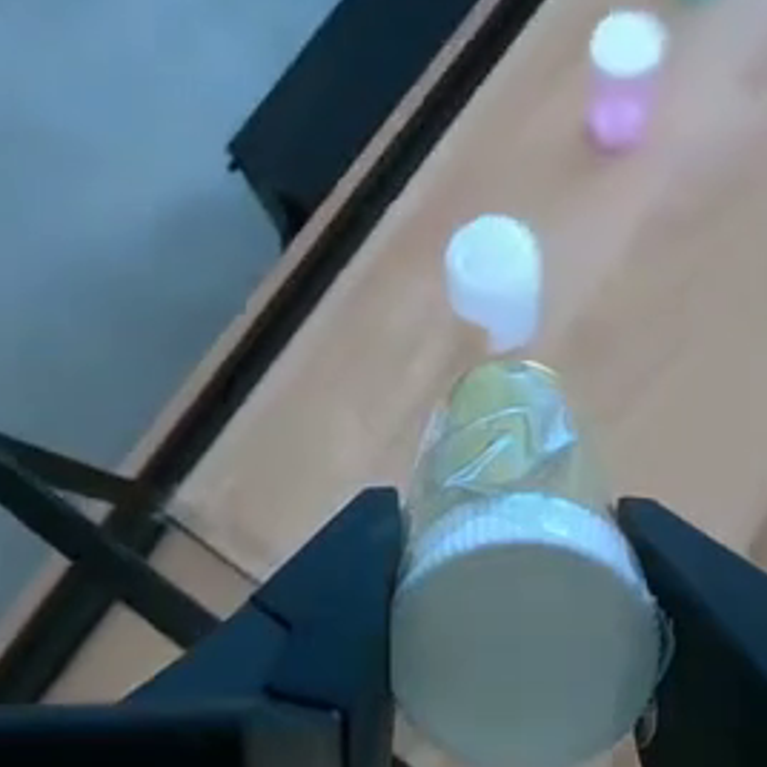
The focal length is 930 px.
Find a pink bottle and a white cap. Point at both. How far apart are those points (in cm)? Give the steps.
Pink bottle: at (631, 32), depth ≈ 34.4 cm
White cap: at (490, 261), depth ≈ 32.8 cm
Offset across the image ≈ 10.2 cm
Depth offset = 34.4 − 32.8 = 1.6 cm
Total distance = √(offset across the image² + depth offset²) = √(10.2² + 1.6²) = 10.3 cm
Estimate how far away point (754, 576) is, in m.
0.081
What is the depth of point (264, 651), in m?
0.068
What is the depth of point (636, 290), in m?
0.377
